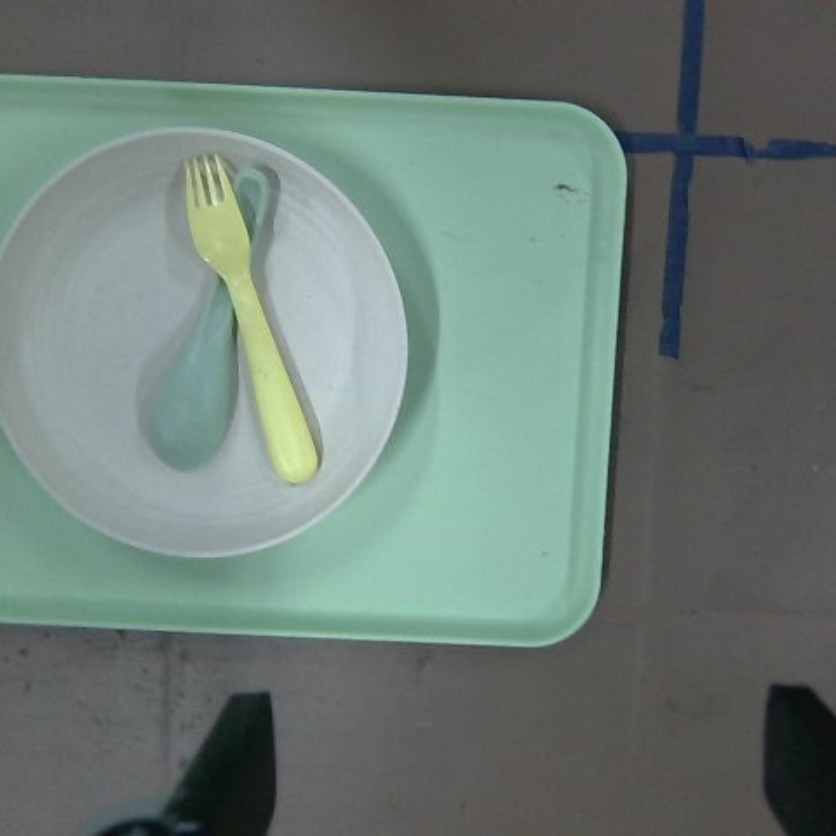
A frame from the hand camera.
With the gripper at the image centre, which of its sides is more likely to bump the plate near (100, 283), right or left?
Answer: left
Does moving the plate near (100, 283) to the image centre require decreasing its x-coordinate?
Answer: no
